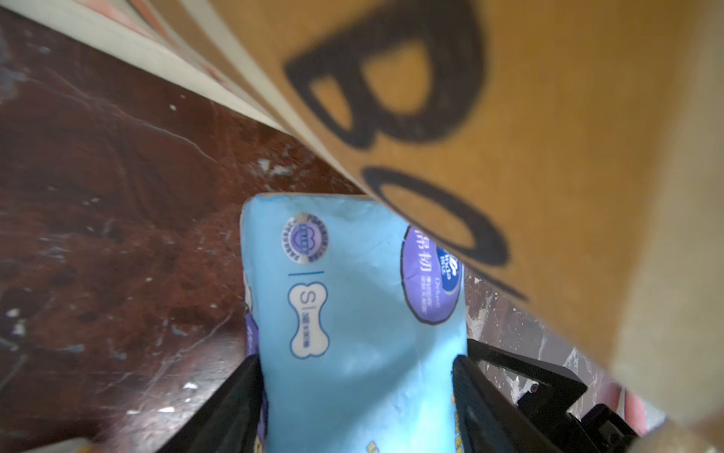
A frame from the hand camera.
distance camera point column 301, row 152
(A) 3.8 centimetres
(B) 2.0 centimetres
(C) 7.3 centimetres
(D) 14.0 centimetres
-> D
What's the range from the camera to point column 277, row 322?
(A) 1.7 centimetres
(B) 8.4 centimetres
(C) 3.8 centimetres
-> B
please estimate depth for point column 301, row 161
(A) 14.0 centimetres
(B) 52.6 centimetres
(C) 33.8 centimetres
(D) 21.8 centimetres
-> A
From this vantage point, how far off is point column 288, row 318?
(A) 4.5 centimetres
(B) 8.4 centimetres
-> B
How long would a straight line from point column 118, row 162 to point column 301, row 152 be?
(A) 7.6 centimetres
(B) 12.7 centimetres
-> A
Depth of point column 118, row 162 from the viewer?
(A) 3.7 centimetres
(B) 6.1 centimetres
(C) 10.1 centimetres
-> C
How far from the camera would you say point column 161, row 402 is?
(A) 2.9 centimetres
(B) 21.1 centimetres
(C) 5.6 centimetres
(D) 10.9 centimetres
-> D
